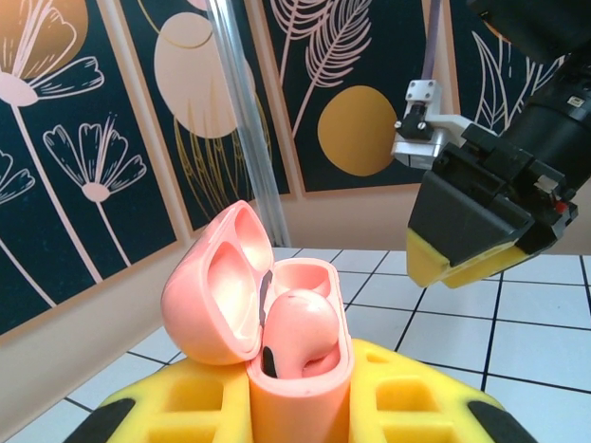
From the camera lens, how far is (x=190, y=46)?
755mm

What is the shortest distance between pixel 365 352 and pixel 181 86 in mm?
756

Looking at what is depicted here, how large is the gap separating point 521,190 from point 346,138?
0.57 m

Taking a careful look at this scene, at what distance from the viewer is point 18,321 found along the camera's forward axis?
49.9 cm

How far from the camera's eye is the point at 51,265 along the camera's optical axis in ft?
1.75

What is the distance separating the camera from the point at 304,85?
78.1 centimetres

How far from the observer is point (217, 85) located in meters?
0.81

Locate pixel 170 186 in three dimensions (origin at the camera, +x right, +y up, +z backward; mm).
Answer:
(-236, 66, -707)

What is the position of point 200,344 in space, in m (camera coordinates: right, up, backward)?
(-0.016, -0.021, -0.064)

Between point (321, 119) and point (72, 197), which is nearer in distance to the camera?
point (72, 197)

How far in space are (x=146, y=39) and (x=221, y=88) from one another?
191 millimetres

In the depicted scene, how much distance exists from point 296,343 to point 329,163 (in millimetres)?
765

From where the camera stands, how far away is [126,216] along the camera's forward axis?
63.2cm

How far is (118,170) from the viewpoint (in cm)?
62.2

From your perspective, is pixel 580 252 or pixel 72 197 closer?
pixel 72 197

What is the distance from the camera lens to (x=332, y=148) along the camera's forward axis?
2.628 ft

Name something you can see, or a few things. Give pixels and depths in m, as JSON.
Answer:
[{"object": "open pink case", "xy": [298, 410], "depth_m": 0.066}]
